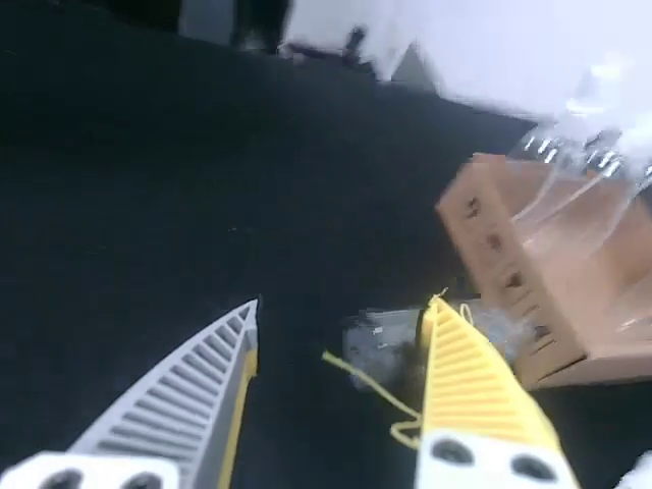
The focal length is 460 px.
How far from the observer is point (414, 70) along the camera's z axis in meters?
1.465

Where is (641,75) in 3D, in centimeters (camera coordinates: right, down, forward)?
(51.5, -27.5, 74.6)

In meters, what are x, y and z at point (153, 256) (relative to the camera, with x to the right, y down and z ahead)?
(-0.100, 0.007, 0.269)

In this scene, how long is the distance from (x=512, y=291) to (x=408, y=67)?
135.8 centimetres

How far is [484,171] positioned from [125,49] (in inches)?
11.93

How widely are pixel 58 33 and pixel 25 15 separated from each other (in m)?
0.036

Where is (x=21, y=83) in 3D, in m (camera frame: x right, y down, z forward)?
(-0.213, -0.114, 0.324)

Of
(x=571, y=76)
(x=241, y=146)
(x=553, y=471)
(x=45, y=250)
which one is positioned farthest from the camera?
(x=571, y=76)

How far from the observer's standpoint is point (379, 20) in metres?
1.719

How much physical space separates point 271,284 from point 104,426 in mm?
201

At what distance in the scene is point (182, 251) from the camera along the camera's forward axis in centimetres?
27.7

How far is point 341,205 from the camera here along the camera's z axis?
0.344 meters

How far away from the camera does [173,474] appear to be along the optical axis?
7.1 centimetres

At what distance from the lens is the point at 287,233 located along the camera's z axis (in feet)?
1.018

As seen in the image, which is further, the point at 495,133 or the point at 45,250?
the point at 495,133

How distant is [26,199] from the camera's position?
0.269 metres

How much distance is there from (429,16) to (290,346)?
54.55 inches

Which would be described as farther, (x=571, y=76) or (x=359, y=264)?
(x=571, y=76)

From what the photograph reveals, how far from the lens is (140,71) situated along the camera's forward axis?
36.8 cm

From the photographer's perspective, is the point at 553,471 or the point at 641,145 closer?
the point at 553,471

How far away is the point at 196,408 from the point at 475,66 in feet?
4.089

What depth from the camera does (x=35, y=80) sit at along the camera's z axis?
12.91 inches

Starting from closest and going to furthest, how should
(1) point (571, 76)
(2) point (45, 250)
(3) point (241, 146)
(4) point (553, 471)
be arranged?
(4) point (553, 471), (2) point (45, 250), (3) point (241, 146), (1) point (571, 76)
